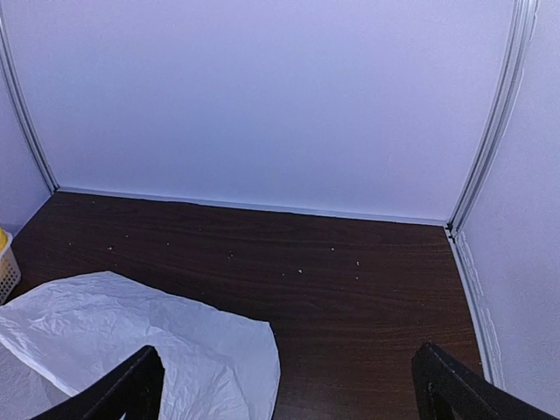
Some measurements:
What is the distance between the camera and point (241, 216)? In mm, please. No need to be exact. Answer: ~658 millimetres
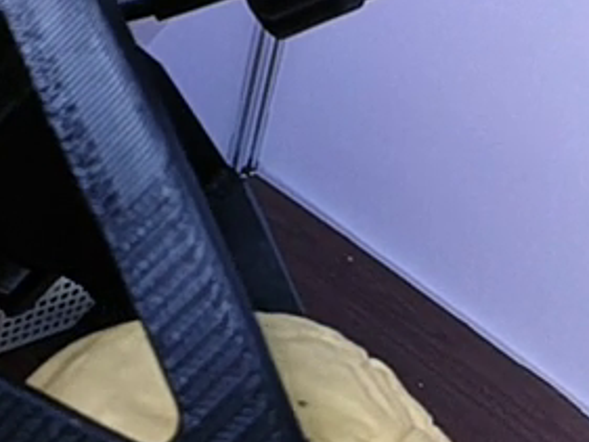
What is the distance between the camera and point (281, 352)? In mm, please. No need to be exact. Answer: ~92 millimetres
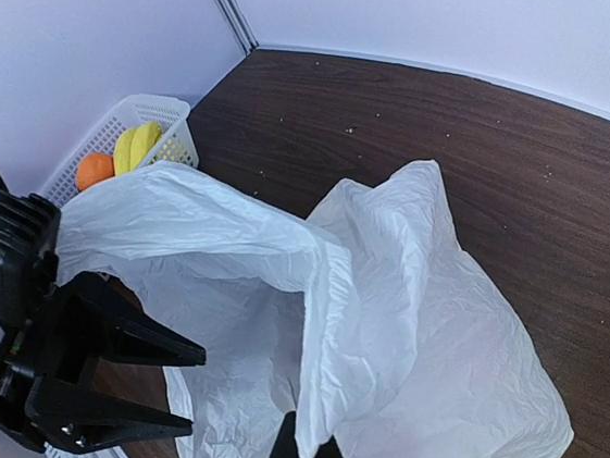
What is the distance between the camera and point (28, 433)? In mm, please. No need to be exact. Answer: ~134 millimetres
